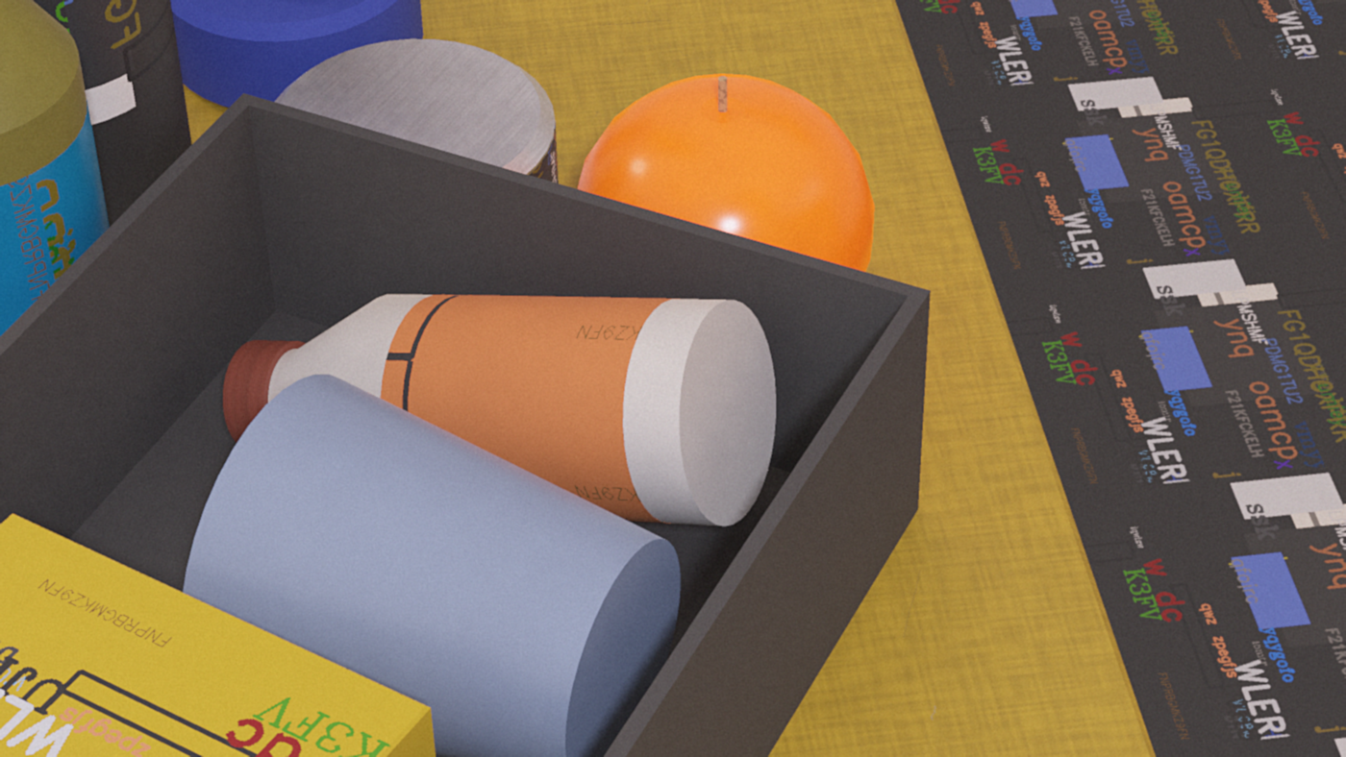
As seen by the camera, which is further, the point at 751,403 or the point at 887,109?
the point at 887,109

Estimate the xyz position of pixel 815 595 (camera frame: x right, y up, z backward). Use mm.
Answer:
(35, -53, -724)

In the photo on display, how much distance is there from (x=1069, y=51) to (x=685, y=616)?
188.8 cm

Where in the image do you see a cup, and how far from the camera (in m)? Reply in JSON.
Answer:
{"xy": [437, 573], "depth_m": 0.669}

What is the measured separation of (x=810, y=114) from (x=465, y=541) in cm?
19.1

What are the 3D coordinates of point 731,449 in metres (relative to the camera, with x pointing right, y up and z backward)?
(0.014, -0.017, -0.739)

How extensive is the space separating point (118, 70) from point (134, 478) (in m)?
0.116

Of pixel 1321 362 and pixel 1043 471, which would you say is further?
pixel 1321 362

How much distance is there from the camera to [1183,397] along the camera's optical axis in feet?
7.356

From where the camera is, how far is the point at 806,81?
0.937 m

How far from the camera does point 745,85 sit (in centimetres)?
80.8

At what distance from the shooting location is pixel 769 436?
0.759 metres

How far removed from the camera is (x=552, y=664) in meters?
0.661

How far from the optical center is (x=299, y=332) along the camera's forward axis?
0.844 metres

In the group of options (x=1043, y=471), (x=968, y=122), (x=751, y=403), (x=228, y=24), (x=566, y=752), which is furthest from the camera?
(x=968, y=122)

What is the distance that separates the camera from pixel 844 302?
2.462ft

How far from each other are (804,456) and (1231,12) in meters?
2.011

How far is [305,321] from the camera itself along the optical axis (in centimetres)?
84.7
